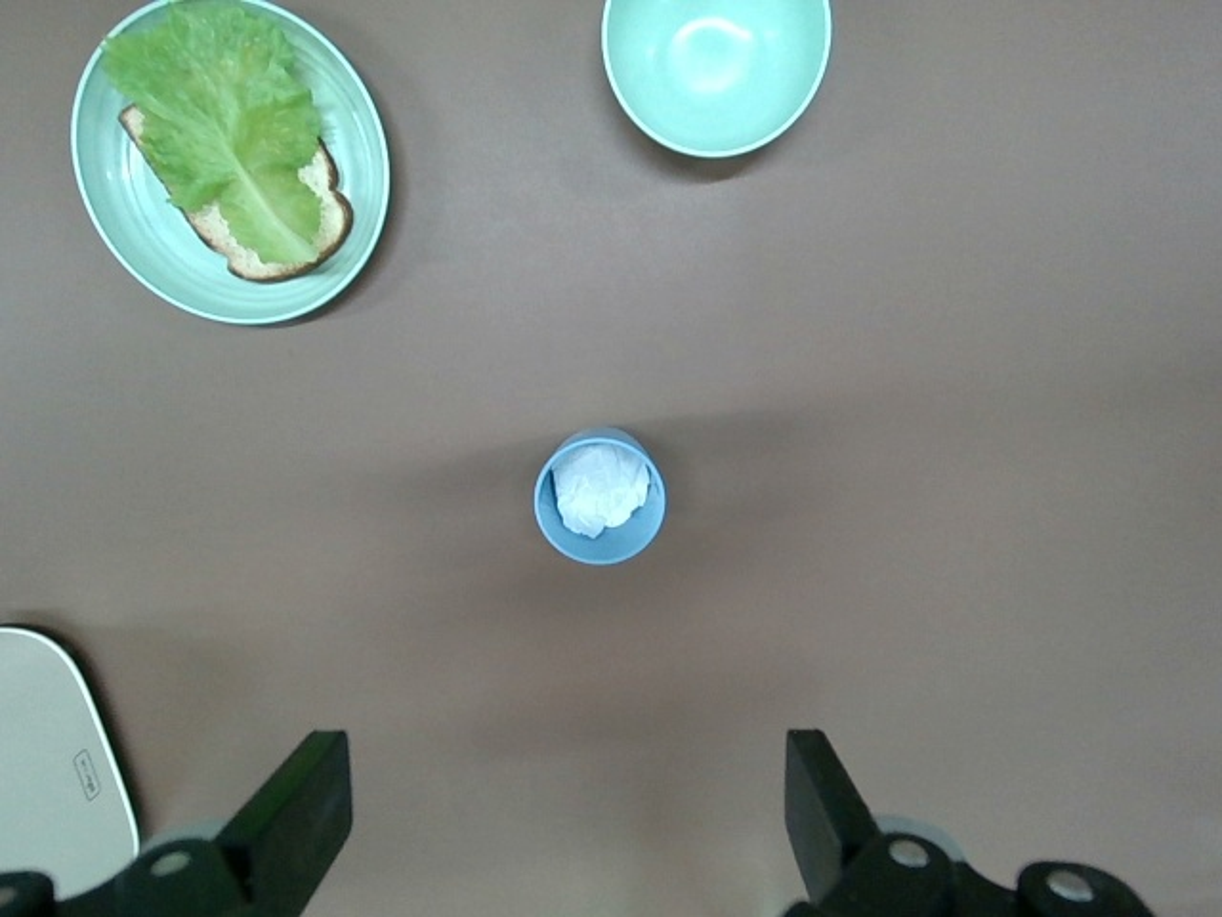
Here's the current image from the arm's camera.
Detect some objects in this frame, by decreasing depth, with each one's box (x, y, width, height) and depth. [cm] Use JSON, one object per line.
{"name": "white plastic object", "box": [0, 627, 139, 273], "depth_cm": 57.3}
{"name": "white crumpled paper", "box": [552, 443, 97, 96], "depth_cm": 49.2}
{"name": "turquoise plate", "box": [71, 0, 319, 325], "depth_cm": 48.5}
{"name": "blue cup", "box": [535, 428, 131, 137], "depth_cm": 48.2}
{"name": "bread slice", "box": [118, 105, 235, 178], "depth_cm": 48.0}
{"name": "turquoise bowl", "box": [601, 0, 231, 159], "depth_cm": 47.5}
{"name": "green lettuce leaf", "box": [101, 0, 220, 264], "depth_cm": 45.5}

